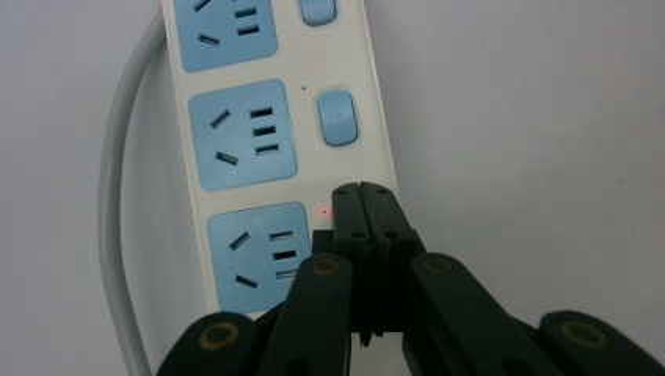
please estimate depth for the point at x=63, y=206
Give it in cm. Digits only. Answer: 15.1
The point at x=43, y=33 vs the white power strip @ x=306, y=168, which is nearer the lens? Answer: white power strip @ x=306, y=168
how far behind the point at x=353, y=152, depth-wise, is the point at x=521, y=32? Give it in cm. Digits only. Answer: 2.7
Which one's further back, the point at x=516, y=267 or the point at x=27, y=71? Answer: point at x=27, y=71
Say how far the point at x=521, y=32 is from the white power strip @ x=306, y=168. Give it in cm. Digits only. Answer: 10.8
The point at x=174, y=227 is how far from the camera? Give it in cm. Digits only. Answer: 14.6
